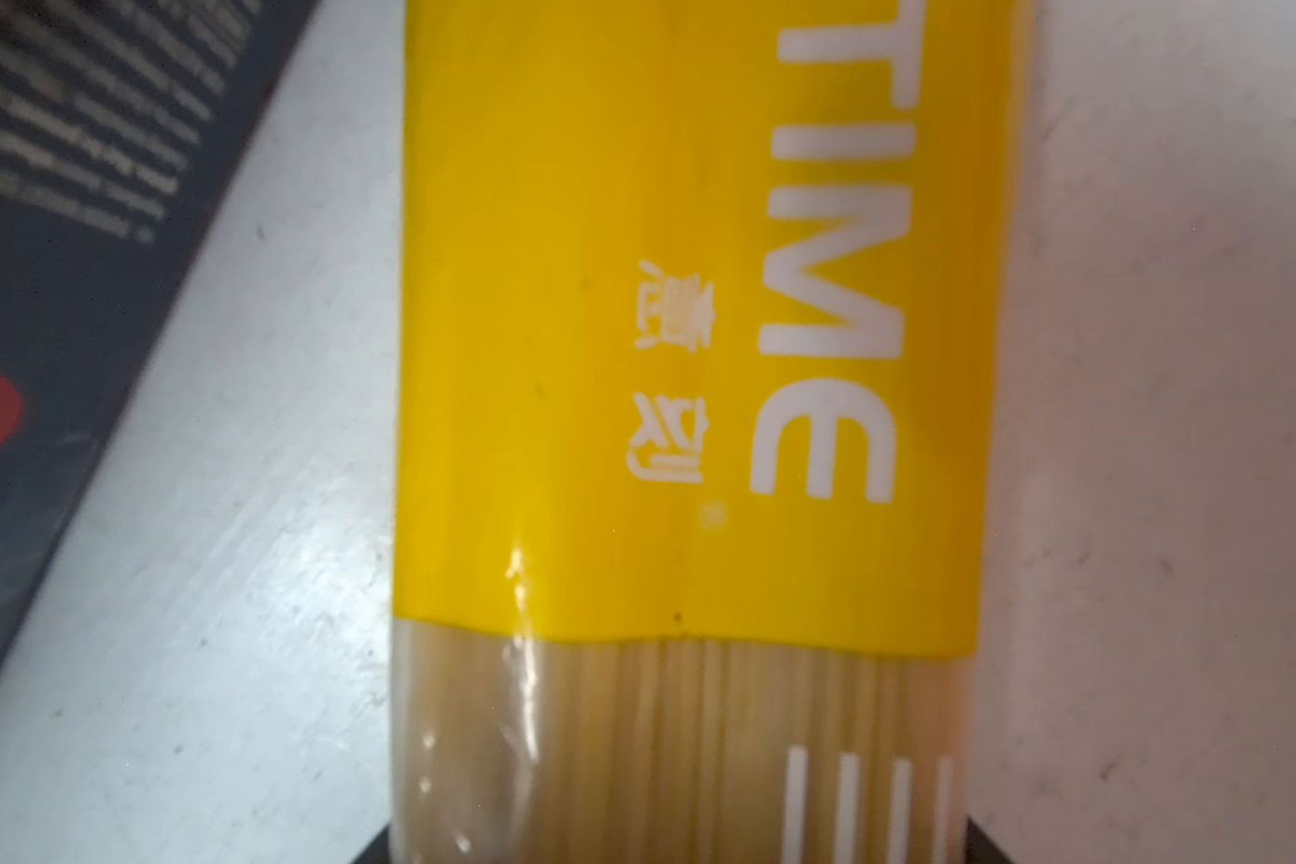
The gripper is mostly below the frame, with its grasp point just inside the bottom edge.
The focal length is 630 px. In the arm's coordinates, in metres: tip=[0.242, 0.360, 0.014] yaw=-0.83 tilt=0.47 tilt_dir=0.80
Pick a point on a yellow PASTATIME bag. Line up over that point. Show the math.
Yellow PASTATIME bag: pixel (679, 302)
Going straight down, the gripper lands at: (658, 819)
Error right in the picture ≈ 0.003 m
Error up in the picture ≈ 0.067 m
Picture right, in the arm's axes = (cos(yaw), sin(yaw)) = (cos(-0.83), sin(-0.83)) = (0.675, -0.738)
Picture up, in the arm's axes = (-sin(yaw), cos(yaw)) = (0.738, 0.675)
Move = error right * picture right + error up * picture up = 0.003 * (0.675, -0.738) + 0.067 * (0.738, 0.675) = (0.051, 0.043) m
Target = tip + move = (0.242, 0.360) + (0.051, 0.043) = (0.293, 0.403) m
Length of the move = sqrt(0.051^2 + 0.043^2) = 0.067 m
Lined up to begin with (within 0.02 m)? 0.067 >= 0.02, so no
